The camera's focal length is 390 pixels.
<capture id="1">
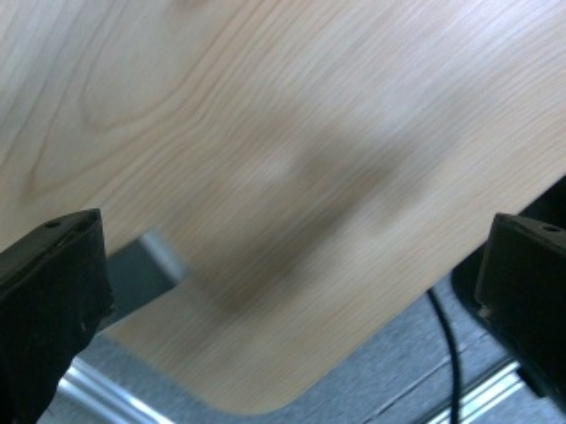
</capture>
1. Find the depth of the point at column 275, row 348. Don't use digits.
fourteen centimetres
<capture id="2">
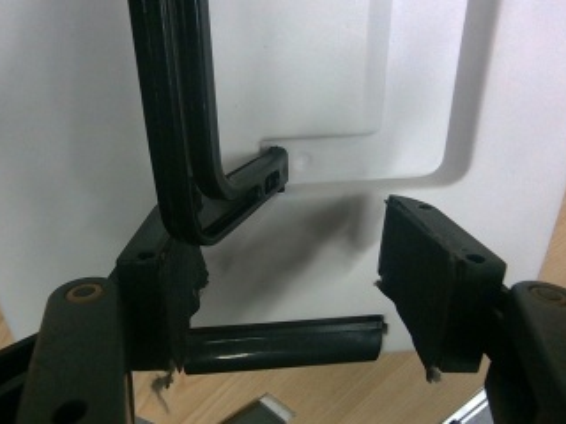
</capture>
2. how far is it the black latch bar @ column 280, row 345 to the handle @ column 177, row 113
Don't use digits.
ten centimetres
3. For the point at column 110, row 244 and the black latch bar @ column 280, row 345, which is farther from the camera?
the black latch bar @ column 280, row 345
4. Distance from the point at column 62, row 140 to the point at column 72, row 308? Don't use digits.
six centimetres
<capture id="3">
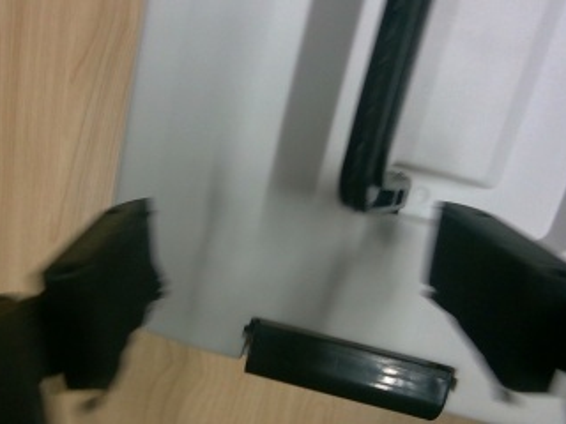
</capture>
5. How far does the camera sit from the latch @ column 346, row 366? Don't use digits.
thirteen centimetres
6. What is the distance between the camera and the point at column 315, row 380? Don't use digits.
thirteen centimetres
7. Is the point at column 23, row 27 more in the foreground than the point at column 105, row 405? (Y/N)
Y
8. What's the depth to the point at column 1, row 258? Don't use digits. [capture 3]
twenty-eight centimetres
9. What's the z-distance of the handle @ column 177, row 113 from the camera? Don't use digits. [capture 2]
five centimetres
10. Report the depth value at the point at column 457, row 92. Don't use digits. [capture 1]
twelve centimetres
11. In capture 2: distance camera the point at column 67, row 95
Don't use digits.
ten centimetres
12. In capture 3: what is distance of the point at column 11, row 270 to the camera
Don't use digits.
twenty-eight centimetres
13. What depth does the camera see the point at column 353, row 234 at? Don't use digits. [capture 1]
thirteen centimetres
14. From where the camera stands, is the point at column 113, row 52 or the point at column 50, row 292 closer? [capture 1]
the point at column 50, row 292
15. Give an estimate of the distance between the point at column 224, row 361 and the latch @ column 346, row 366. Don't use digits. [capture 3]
nineteen centimetres
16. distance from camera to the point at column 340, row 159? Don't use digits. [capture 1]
twelve centimetres
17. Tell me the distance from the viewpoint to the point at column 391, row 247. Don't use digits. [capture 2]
ten centimetres
